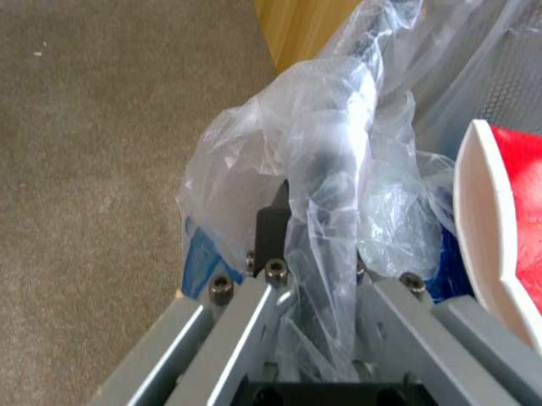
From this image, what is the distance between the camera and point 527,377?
0.201 feet

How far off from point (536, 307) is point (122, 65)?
0.692 metres

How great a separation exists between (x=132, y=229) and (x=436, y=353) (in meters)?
0.486

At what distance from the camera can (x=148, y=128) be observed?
54.5 cm

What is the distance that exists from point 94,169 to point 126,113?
4.35 inches

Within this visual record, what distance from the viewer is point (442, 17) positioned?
169mm

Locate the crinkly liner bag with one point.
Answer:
[316, 186]

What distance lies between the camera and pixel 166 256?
1.536ft

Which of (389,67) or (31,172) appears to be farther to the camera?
(31,172)

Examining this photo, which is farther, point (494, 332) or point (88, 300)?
point (88, 300)

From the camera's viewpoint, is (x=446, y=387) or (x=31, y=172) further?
(x=31, y=172)

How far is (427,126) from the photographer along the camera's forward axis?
8.12 inches

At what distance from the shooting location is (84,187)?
0.469 m

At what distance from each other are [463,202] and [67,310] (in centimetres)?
49.1

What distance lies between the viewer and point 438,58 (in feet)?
0.601

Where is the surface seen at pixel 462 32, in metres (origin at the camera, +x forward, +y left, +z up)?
(0.175, -0.124, 0.084)

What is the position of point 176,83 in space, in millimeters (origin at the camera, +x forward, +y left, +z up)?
(613, 209, 205)

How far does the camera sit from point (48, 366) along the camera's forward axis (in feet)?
1.214
